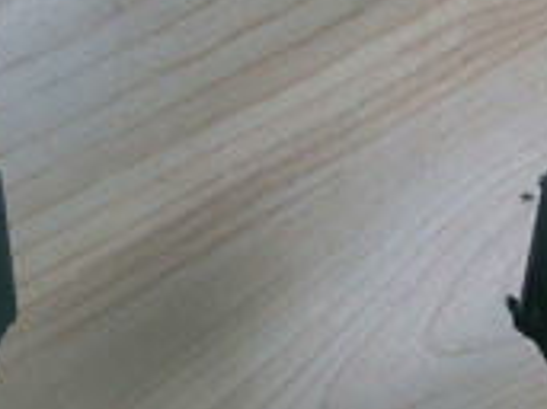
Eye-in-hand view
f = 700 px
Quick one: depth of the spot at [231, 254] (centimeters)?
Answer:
Along the camera's viewing axis, the spot at [231, 254] is 15.1 centimeters out.
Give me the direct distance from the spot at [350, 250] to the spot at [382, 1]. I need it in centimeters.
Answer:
From the spot at [350, 250] to the spot at [382, 1] it is 5.7 centimeters.
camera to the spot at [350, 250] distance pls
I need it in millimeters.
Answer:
The spot at [350, 250] lies at roughly 156 millimeters from the camera.
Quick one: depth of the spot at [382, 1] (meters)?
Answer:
Seen from the camera, the spot at [382, 1] lies at a depth of 0.162 meters.
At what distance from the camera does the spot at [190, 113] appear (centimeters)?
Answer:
The distance from the camera to the spot at [190, 113] is 15.2 centimeters.
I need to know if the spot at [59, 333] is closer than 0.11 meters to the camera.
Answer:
no
